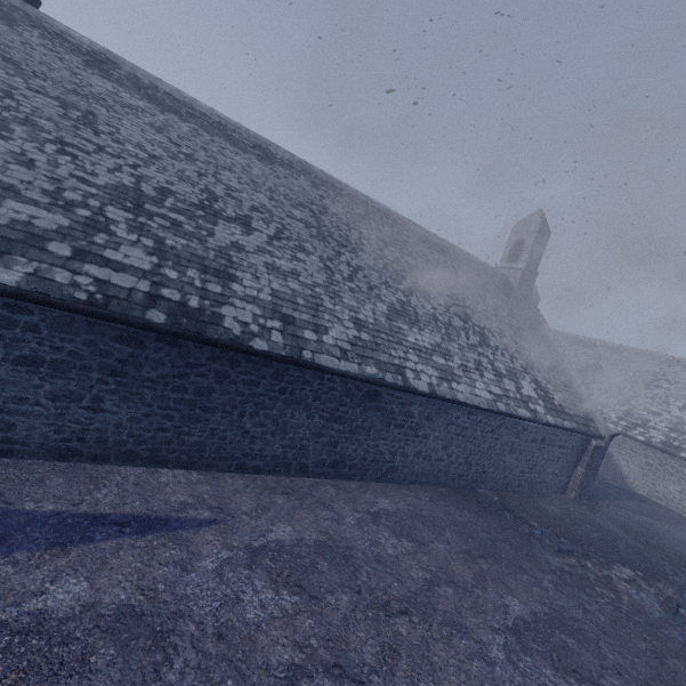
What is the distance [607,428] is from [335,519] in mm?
13880

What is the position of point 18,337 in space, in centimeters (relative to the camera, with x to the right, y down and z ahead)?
(-527, -11, 600)

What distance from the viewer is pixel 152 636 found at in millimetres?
4322

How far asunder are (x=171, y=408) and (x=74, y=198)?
4577 mm

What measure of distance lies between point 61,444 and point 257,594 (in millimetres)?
4411

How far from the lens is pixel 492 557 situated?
28.2 feet

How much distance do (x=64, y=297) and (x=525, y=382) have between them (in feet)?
47.3

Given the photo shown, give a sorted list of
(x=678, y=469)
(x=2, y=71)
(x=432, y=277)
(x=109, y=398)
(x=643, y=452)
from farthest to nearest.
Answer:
(x=643, y=452) → (x=678, y=469) → (x=432, y=277) → (x=2, y=71) → (x=109, y=398)

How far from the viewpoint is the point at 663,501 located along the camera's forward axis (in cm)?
2019

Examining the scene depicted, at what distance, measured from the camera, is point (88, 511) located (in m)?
5.80

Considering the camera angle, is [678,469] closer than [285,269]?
No

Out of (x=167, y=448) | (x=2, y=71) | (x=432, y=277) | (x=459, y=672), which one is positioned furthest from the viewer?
(x=432, y=277)

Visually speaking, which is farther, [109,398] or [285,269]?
[285,269]

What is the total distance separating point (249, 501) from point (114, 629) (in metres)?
3.31

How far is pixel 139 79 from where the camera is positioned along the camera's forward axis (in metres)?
10.7

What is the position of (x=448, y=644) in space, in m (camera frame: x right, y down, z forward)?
(1.61, 4.58, 5.67)

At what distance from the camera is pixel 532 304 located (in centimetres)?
1950

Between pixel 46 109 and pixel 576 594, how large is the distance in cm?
1618

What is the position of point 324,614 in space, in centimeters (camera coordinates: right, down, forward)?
(-26, 395, 543)

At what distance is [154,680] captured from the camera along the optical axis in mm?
3902

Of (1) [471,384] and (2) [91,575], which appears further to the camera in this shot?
(1) [471,384]

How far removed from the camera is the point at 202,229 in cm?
871

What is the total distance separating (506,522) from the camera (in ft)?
35.4
